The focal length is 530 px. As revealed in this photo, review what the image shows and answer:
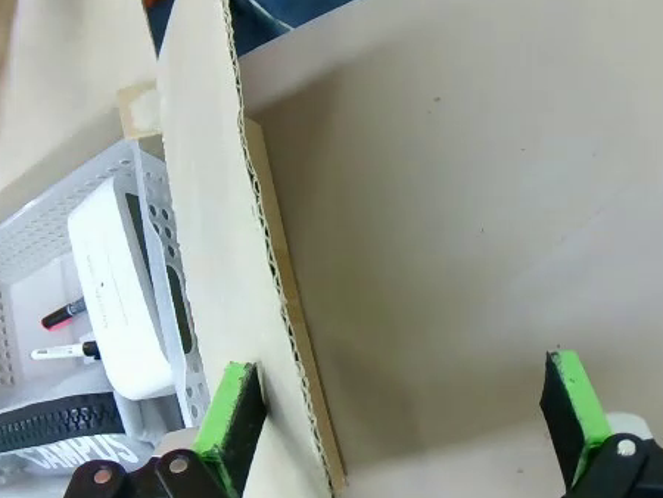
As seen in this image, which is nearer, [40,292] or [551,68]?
[551,68]

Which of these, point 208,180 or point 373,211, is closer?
point 208,180

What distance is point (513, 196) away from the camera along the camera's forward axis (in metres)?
0.285

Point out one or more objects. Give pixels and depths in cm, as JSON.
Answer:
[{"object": "bench", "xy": [570, 149], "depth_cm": 27.3}, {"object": "white block", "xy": [115, 298], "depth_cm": 31.6}, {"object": "box", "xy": [56, 61], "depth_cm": 30.0}]

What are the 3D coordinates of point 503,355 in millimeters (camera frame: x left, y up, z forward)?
(-93, -60, 279)

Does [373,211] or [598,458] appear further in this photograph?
[373,211]

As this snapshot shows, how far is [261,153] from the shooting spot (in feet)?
1.136

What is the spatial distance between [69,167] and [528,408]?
0.328m

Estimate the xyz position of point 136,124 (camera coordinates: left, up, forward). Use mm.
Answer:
(102, 63, 260)

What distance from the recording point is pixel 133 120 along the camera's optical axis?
0.260 metres

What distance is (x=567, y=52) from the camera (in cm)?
27.7

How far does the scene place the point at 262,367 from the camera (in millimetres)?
141

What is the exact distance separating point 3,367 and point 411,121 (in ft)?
1.420

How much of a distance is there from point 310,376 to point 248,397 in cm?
18.6

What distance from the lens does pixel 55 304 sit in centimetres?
43.5

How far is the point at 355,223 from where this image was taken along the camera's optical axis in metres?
0.324

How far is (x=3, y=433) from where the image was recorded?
347mm

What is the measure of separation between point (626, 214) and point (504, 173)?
7.3 centimetres
